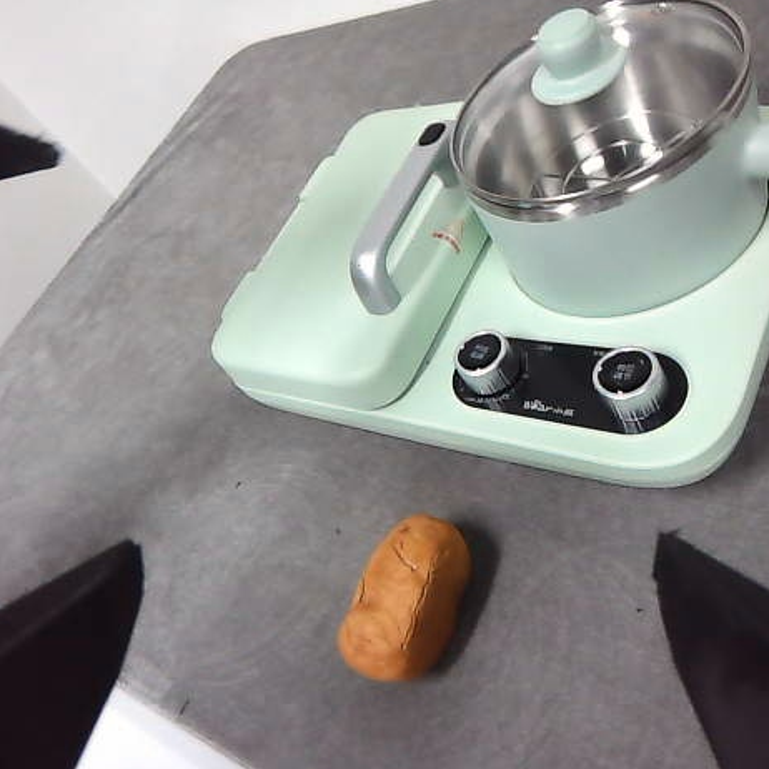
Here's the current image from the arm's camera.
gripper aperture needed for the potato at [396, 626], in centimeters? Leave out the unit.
5.6
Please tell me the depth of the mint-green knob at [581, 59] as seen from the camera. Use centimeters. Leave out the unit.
36.4
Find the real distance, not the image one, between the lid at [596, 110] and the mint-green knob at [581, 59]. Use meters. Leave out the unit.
0.033
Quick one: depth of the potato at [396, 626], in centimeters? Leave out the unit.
38.4
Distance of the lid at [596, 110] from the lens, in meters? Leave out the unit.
0.389
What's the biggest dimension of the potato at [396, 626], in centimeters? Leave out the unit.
8.9
